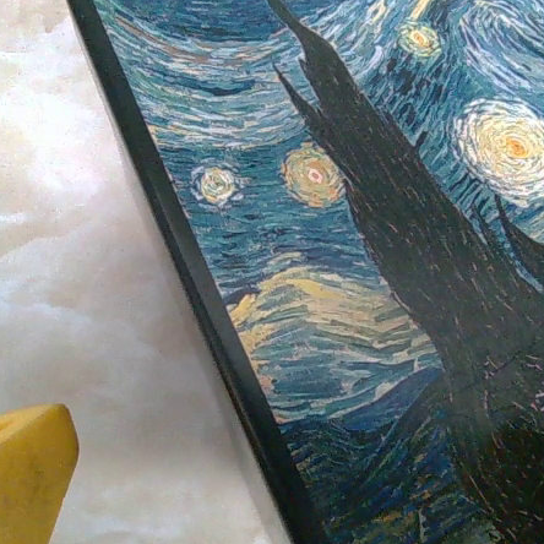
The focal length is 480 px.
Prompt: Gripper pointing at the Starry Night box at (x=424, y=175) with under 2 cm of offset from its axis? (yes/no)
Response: no

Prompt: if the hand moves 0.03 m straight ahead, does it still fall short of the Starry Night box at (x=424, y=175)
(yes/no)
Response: yes

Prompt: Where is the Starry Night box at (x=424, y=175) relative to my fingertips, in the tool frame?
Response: 2.6 cm to the right; 3.9 cm up; 4.3 cm forward

